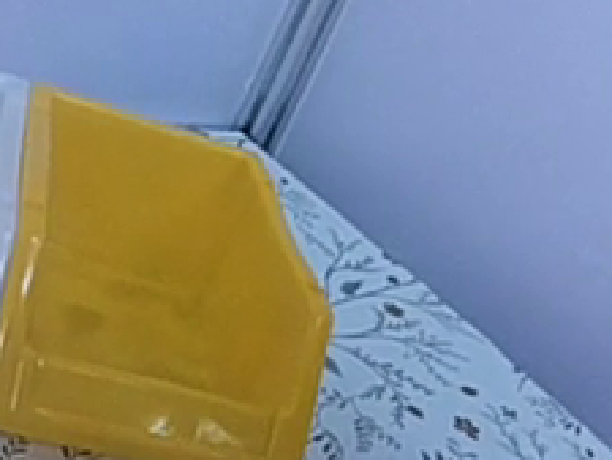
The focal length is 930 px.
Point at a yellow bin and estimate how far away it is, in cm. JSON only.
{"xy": [167, 319], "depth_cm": 44.1}
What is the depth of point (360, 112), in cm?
71.6
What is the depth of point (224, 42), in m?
0.70
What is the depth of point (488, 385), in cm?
53.4
